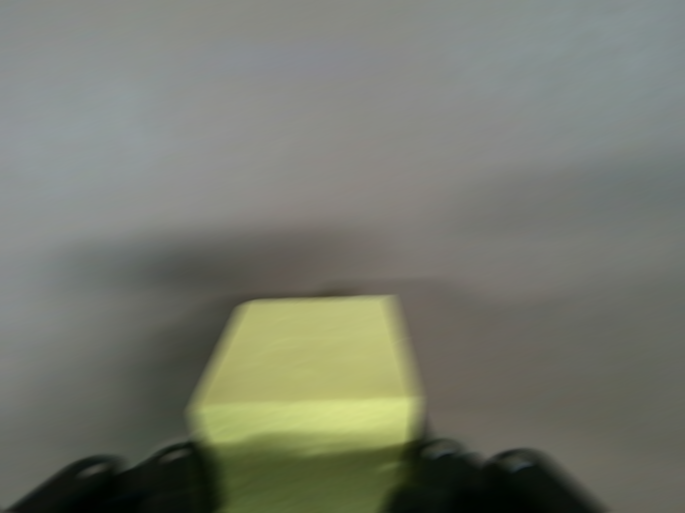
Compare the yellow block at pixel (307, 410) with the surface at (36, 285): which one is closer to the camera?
the yellow block at pixel (307, 410)
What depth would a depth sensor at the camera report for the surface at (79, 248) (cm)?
about 23 cm
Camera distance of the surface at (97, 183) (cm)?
about 22 cm
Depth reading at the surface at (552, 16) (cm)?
about 18 cm
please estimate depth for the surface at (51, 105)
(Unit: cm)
about 21 cm
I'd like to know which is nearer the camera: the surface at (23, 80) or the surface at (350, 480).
the surface at (350, 480)
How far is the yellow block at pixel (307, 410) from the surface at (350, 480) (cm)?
about 3 cm
